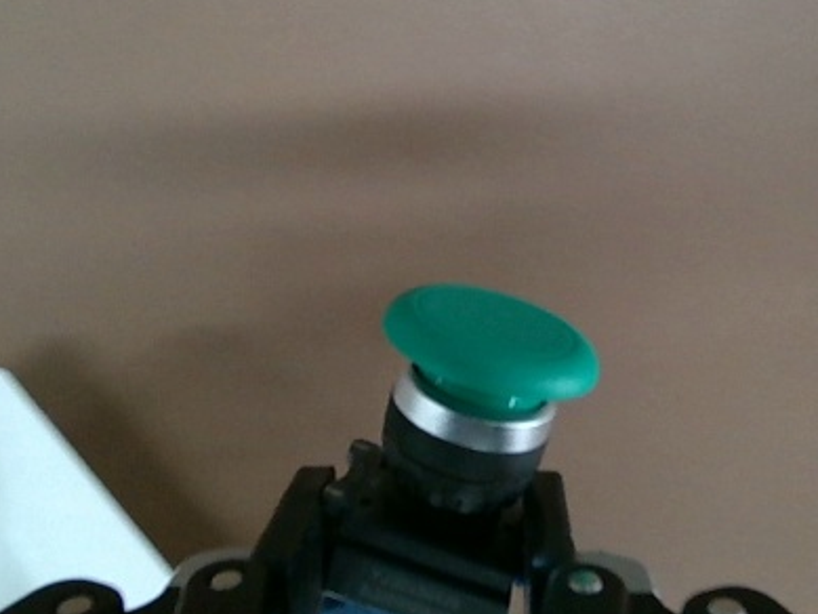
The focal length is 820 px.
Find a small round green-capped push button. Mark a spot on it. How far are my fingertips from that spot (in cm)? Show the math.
Where the fingertips would meet: pixel (433, 520), depth ≈ 16.4 cm
Small round green-capped push button: pixel (493, 356), depth ≈ 14.4 cm
Forward = object depth − fingertip depth = 14.4 − 16.4 = -2.0 cm
Right of the fingertips ≈ 1.2 cm
Down from the fingertips ≈ -3.6 cm
Straight-line distance = √(forward² + right² + down²) = √((-2.0)² + 1.2² + (-3.6)²) = 4.3 cm
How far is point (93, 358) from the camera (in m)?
0.412
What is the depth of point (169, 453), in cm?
42.5
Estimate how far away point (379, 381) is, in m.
0.416
